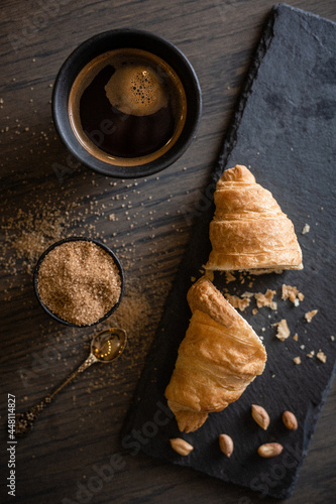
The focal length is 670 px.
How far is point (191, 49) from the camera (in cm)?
41.2
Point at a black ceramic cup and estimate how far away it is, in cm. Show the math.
Location: (126, 122)
Opposite edges: (60, 70), (194, 136)
Apparent size = sqrt((194 - 60)^2 + (136 - 70)^2) = 149 px
Actual size ≈ 8.6 cm
Distance = focal length * actual size / apparent size = 670 * 8.6 / 149 = 38.7 cm
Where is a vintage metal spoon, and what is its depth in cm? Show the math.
Location: (97, 354)
Opposite edges: (15, 430), (123, 330)
Apparent size = sqrt((123 - 15)^2 + (430 - 330)^2) = 147 px
Actual size ≈ 9.0 cm
Distance = focal length * actual size / apparent size = 670 * 9.0 / 147 = 41.0 cm
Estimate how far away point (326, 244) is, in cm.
41.9
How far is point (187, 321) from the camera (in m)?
0.413
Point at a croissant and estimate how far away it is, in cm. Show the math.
Location: (212, 359)
Opposite edges: (194, 429), (224, 298)
Apparent size = sqrt((224 - 194)^2 + (429 - 298)^2) = 134 px
Actual size ≈ 7.8 cm
Distance = focal length * actual size / apparent size = 670 * 7.8 / 134 = 39.0 cm
